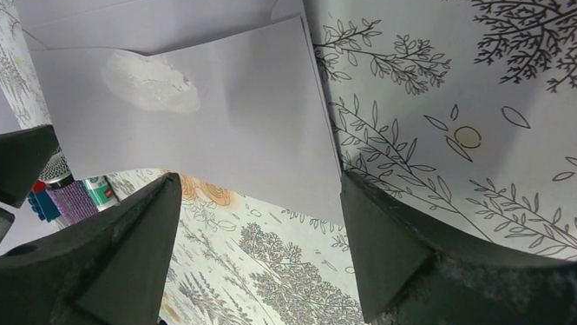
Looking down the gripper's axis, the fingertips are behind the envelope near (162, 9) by 7.1 centimeters.
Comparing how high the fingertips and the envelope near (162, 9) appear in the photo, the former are lower.
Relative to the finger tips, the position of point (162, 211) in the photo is lower.
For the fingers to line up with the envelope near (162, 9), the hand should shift 4.5 centimeters to the left.
